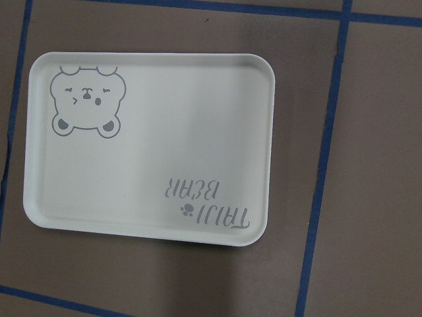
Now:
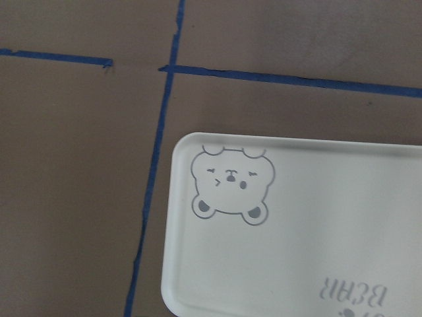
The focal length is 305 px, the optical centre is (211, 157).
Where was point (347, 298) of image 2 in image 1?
[188, 195]
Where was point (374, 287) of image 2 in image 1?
[209, 183]
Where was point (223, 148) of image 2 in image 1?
[79, 68]
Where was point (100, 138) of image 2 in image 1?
out of view
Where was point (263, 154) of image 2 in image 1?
[115, 71]
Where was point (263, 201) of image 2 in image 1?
[116, 115]
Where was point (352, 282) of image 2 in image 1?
[191, 181]
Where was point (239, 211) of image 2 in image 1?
[95, 126]
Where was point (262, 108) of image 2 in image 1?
[113, 28]
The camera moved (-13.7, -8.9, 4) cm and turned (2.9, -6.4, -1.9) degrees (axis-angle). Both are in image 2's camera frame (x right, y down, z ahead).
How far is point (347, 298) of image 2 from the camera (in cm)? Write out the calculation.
Match in image 1: (188, 195)
Lens distortion: small
With the camera's turn undone = (188, 195) rotated by (-2.9, 6.4, 1.9) degrees = (221, 210)
Disparity in x = 221 - 347 = -126 px
Pixels from centre = 221 - 211 = 10 px
Depth = (focal length * move right - pixels from centre * move ahead) / disparity = (305 * (-13.7) - 10 * 4) / (-126) = (-4178.5 - 40) / (-126) = -4218.5 / (-126) = 33.5 cm
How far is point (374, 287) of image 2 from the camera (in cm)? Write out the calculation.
Match in image 1: (209, 183)
Lens distortion: small
With the camera's turn undone = (209, 183) rotated by (-2.9, 6.4, 1.9) degrees = (242, 199)
Disparity in x = 242 - 374 = -132 px
Pixels from centre = 242 - 211 = 31 px
Depth = (focal length * move right - pixels from centre * move ahead) / disparity = (305 * (-13.7) - 31 * 4) / (-132) = (-4178.5 - 124) / (-132) = -4302.5 / (-132) = 32.6 cm
